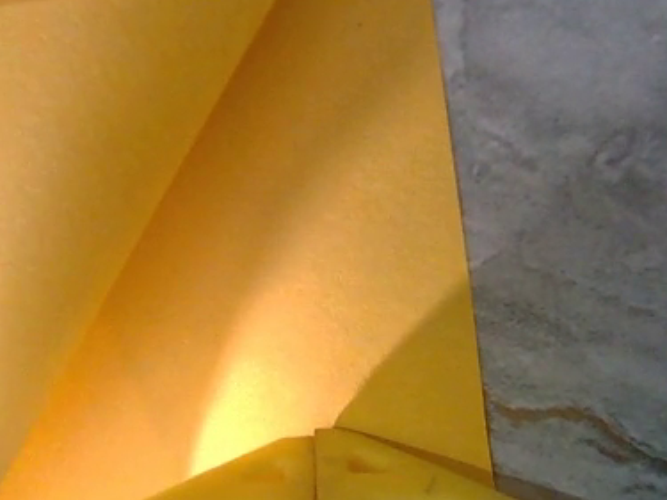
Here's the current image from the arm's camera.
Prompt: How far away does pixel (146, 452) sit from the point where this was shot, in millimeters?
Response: Maybe 110mm.

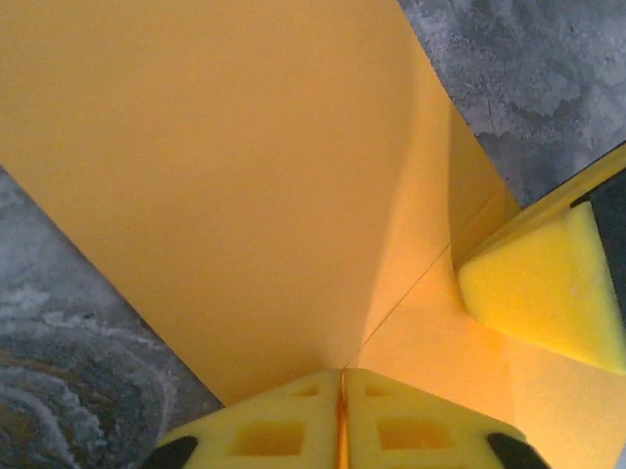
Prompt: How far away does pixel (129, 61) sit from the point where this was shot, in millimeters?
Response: Maybe 85mm.

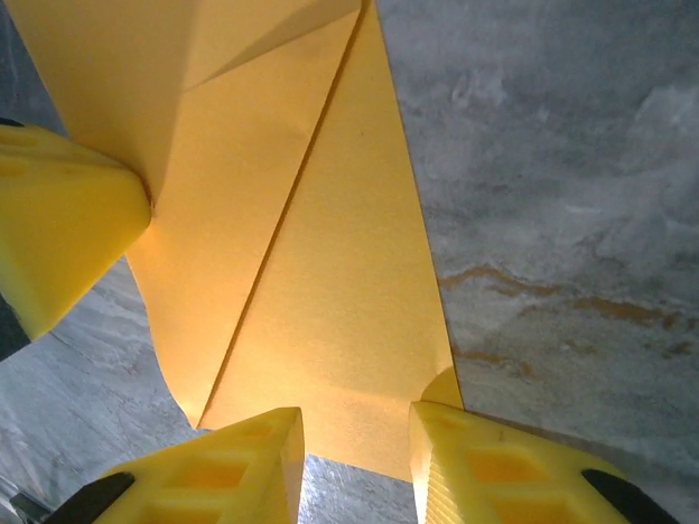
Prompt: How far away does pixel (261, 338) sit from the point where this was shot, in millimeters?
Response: Maybe 112mm.

